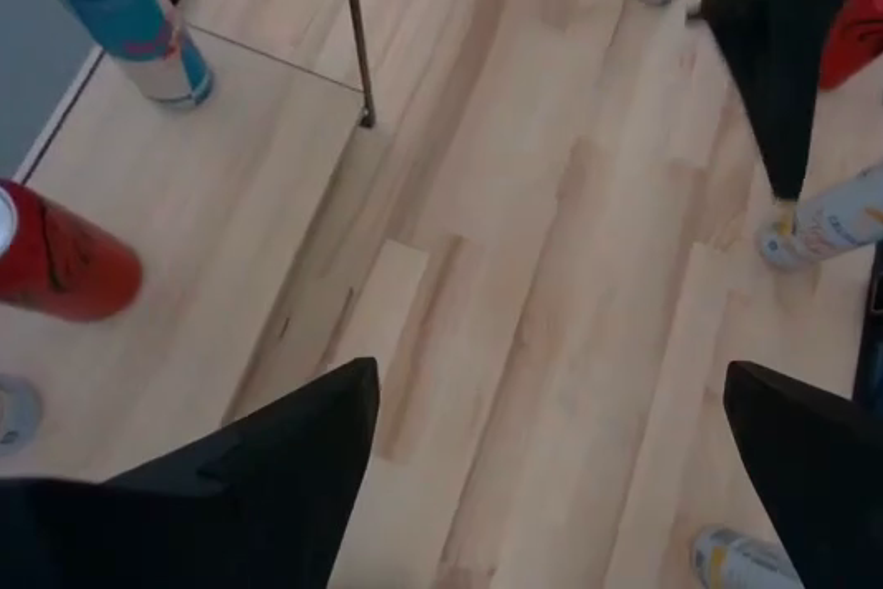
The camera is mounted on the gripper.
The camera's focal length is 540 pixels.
- what's the side-to-side gap from the fingers to the red can @ column 62, row 272
- 0.270 m left
- If the gripper were to line up with the white can @ column 738, row 563, would it shift left or right?
- Right
- Forward gap along the gripper's axis between gripper tips and the red can @ column 62, row 272?
- About 0.191 m
- Find how much the white can @ column 738, row 563 is above or below the end effector axis, per the wrist camera.
- 0.268 m down
